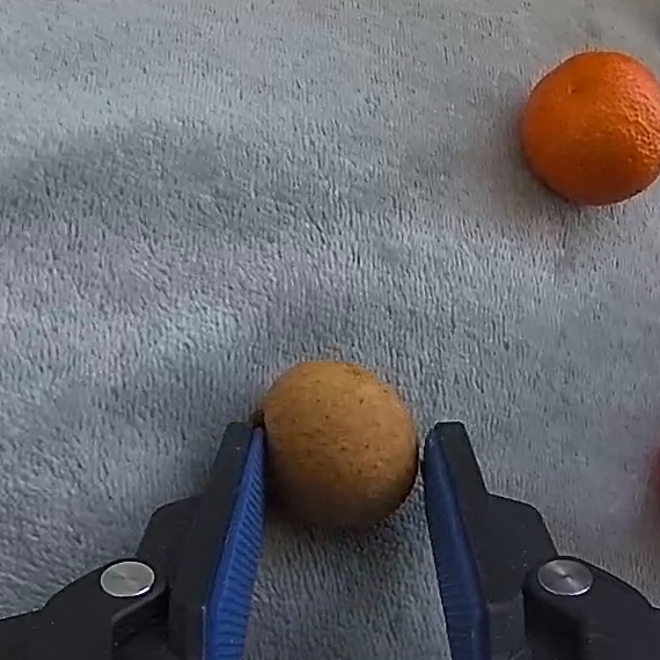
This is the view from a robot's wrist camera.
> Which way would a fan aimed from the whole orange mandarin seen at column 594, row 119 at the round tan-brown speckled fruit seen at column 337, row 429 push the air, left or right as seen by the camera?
left
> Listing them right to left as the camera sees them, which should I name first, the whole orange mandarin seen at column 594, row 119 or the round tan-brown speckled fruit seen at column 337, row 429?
the whole orange mandarin
